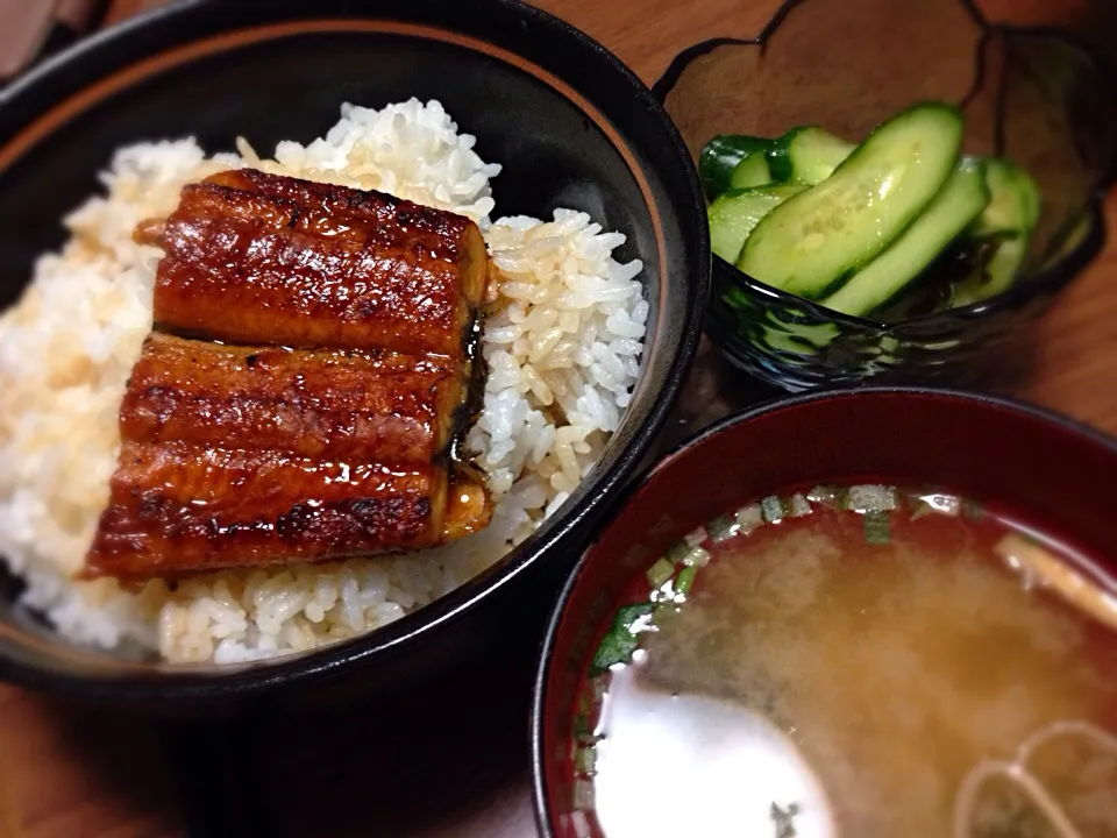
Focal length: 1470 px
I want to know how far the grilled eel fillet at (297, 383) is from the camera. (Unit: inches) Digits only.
10.4

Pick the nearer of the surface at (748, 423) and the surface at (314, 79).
surface at (748, 423)

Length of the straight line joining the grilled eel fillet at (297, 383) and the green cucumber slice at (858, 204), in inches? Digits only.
4.5

